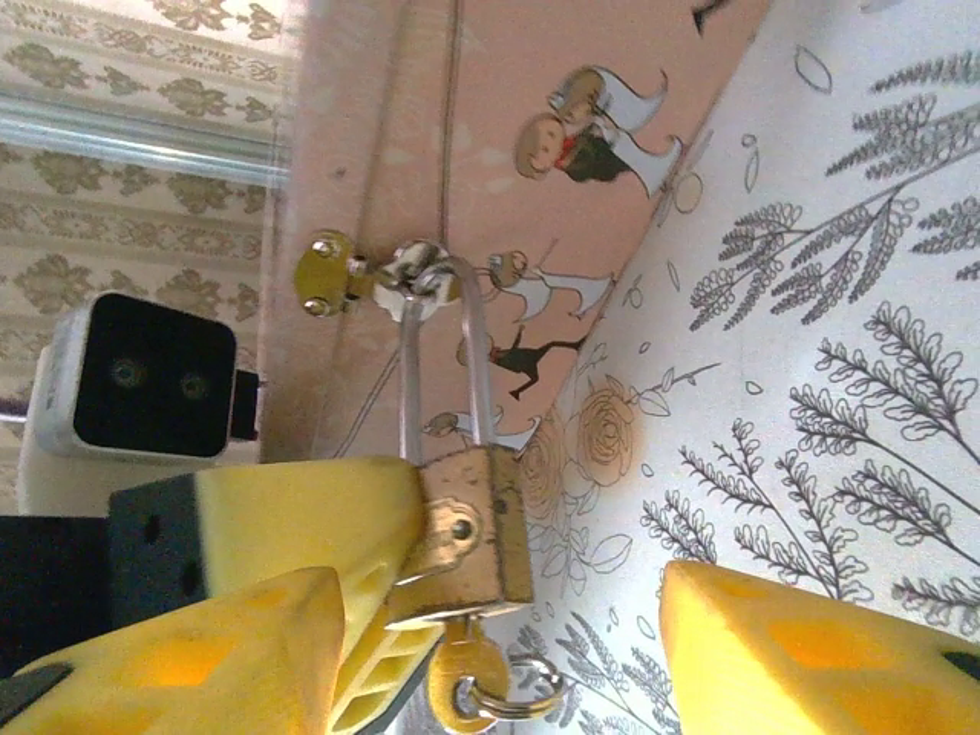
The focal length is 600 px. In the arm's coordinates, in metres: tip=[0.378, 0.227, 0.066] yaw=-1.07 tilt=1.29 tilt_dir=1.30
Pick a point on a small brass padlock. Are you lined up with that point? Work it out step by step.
Small brass padlock: pixel (478, 527)
Spot straight below the gripper: (502, 594)
Offset right in the image: about 0.001 m
Offset up in the image: about 0.011 m
Image right, in the arm's axes = (cos(yaw), sin(yaw)) = (cos(-1.07), sin(-1.07)) = (0.480, -0.877)
Image up, in the arm's axes = (-sin(yaw), cos(yaw)) = (0.877, 0.480)
Move = offset right * image right + offset up * image up = 0.001 * (0.480, -0.877) + 0.011 * (0.877, 0.480) = (0.010, 0.004) m
Target = tip + move = (0.378, 0.227) + (0.010, 0.004) = (0.388, 0.231) m
Distance to move = sqrt(0.010^2 + 0.004^2) = 0.011 m
Lined up (within 0.02 m)? 0.011 < 0.02, so yes
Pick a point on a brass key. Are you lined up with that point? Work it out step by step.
Brass key: pixel (464, 674)
Spot straight below the gripper: (502, 594)
Offset right in the image: about -0.011 m
Offset up in the image: about -0.012 m
Image right, in the arm's axes = (cos(yaw), sin(yaw)) = (cos(-1.07), sin(-1.07)) = (0.480, -0.877)
Image up, in the arm's axes = (-sin(yaw), cos(yaw)) = (0.877, 0.480)
Move = offset right * image right + offset up * image up = -0.011 * (0.480, -0.877) + (-0.012) * (0.877, 0.480) = (-0.016, 0.004) m
Target = tip + move = (0.378, 0.227) + (-0.016, 0.004) = (0.362, 0.231) m
Distance to move = sqrt((-0.016)^2 + 0.004^2) = 0.016 m
Lined up (within 0.02 m)? 0.016 < 0.02, so yes
